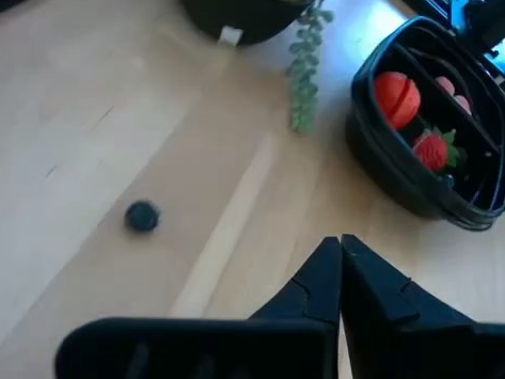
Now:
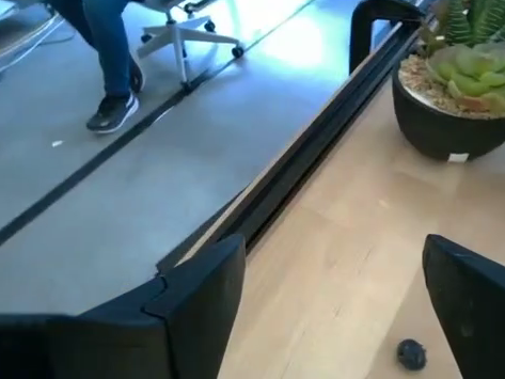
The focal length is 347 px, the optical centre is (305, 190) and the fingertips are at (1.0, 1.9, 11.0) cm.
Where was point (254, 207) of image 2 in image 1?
out of view
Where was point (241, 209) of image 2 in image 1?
out of view
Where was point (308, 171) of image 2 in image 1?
out of view
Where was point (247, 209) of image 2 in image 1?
out of view
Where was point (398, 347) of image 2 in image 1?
[127, 210]
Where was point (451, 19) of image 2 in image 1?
out of view
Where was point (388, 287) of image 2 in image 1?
[126, 152]
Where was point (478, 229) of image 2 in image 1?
[238, 110]
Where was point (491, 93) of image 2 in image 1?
out of view
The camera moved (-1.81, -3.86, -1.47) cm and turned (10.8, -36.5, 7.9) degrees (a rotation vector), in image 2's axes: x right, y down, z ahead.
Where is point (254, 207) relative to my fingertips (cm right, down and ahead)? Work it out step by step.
In image 1: out of view, so can't triangulate
Depth: about 23.2 cm
Right of the camera = (x - centre x) * depth / focal length = (254 - 305) * 23.2 / 347 = -3.4 cm
Down from the camera = (y - centre y) * depth / focal length = (207 - 190) * 23.2 / 347 = 1.1 cm
From the fingertips = (right, down, depth) - fingertips = (-3.4, 1.1, 23.2) - (1.0, 1.9, 11.0) = (-4.4, -0.8, 12.2) cm
Between the fingers? no
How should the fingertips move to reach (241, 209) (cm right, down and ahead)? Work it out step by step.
In image 1: out of view, so can't triangulate
Depth: about 23.2 cm
Right of the camera = (x - centre x) * depth / focal length = (241 - 305) * 23.2 / 347 = -4.3 cm
Down from the camera = (y - centre y) * depth / focal length = (209 - 190) * 23.2 / 347 = 1.3 cm
From the fingertips = (right, down, depth) - fingertips = (-4.3, 1.3, 23.2) - (1.0, 1.9, 11.0) = (-5.3, -0.6, 12.2) cm
Between the fingers? no
